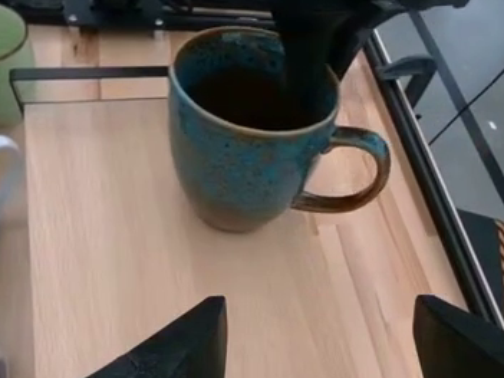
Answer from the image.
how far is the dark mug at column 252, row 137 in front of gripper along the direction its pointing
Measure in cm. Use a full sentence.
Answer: To be level with the dark mug at column 252, row 137, the gripper must still advance 14.6 centimetres.
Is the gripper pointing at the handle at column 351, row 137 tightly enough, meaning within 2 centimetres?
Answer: No.
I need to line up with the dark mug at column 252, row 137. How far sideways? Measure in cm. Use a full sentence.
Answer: The TCP must translate sideways to align with the dark mug at column 252, row 137, by 2.7 centimetres to the left.
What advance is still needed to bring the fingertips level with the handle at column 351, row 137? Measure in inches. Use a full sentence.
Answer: The axial distance from the jaws to the handle at column 351, row 137 is 7.1 inches.
